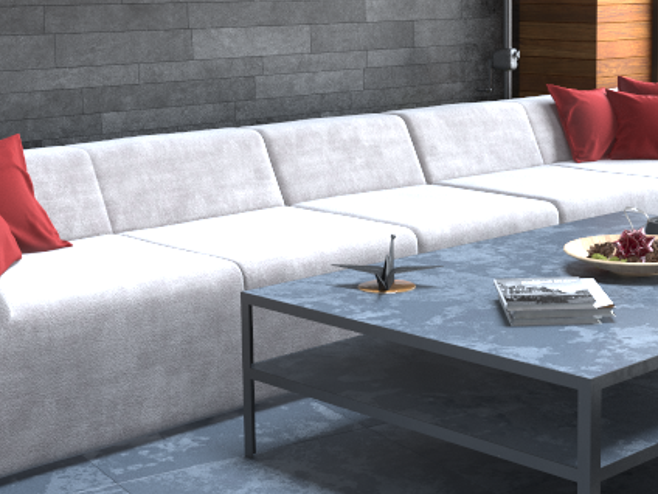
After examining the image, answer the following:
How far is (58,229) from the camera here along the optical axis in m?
4.21

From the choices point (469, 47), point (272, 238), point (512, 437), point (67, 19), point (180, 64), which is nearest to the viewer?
point (512, 437)

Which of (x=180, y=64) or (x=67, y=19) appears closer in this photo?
(x=67, y=19)

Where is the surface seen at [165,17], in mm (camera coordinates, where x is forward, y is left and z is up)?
(5544, 649, 914)

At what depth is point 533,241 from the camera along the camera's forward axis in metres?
4.06

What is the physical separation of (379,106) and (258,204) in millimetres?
1825

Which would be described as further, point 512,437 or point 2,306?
point 2,306

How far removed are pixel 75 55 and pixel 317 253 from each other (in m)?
1.75

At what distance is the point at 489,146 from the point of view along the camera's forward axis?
5.46 meters

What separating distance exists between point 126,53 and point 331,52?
105 cm

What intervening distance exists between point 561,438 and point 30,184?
190cm

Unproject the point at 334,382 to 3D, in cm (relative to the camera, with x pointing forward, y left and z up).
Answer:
(339, -2, -33)

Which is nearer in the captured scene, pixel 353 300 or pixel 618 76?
pixel 353 300

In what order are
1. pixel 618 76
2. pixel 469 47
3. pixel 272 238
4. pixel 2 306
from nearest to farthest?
1. pixel 2 306
2. pixel 272 238
3. pixel 618 76
4. pixel 469 47

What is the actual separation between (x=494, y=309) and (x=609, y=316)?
0.95 ft

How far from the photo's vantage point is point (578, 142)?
5.68m

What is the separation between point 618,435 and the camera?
9.64 feet

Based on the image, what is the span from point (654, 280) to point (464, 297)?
52 centimetres

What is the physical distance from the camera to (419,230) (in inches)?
170

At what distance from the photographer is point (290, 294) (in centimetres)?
348

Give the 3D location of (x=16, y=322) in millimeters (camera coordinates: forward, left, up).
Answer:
(3416, 741, -176)

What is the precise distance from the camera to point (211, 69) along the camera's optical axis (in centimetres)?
573

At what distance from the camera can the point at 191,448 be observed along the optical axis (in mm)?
3685
